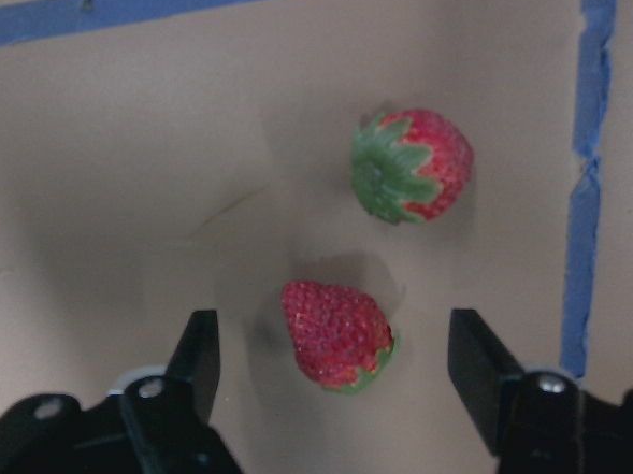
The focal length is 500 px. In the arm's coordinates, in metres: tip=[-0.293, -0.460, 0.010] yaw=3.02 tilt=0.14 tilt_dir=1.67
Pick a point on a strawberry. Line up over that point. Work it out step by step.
Strawberry: pixel (412, 159)
Going straight down, the gripper lands at: (333, 335)
Offset right in the picture ~ 0.018 m
Offset up in the picture ~ 0.061 m
Picture right, in the arm's axes = (cos(yaw), sin(yaw)) = (cos(3.02), sin(3.02)) = (-0.993, 0.121)
Picture up, in the arm's axes = (-sin(yaw), cos(yaw)) = (-0.121, -0.993)
Move = offset right * picture right + offset up * picture up = 0.018 * (-0.993, 0.121) + 0.061 * (-0.121, -0.993) = (-0.025, -0.058) m
New position = tip + move = (-0.293, -0.460) + (-0.025, -0.058) = (-0.318, -0.518) m
Length of the move = sqrt((-0.025)**2 + (-0.058)**2) = 0.063 m
Already lined up (within 0.02 m)? 0.063 >= 0.02, so no
